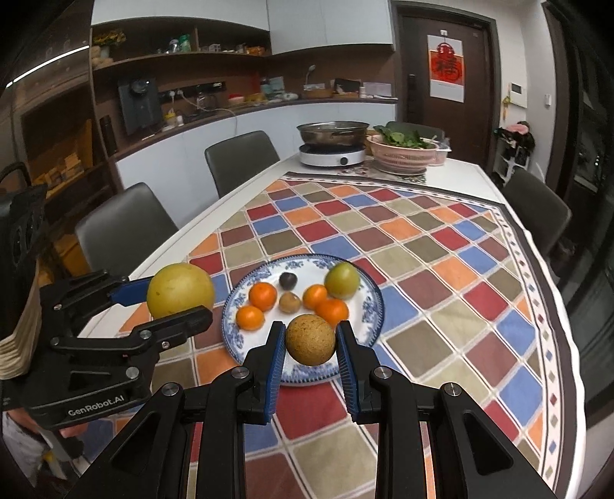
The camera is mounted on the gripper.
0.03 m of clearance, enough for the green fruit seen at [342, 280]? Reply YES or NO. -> NO.
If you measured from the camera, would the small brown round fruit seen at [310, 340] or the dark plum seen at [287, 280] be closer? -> Of the dark plum seen at [287, 280] and the small brown round fruit seen at [310, 340], the one nearer the lens is the small brown round fruit.
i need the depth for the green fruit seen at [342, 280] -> The green fruit seen at [342, 280] appears at a camera distance of 302 mm.
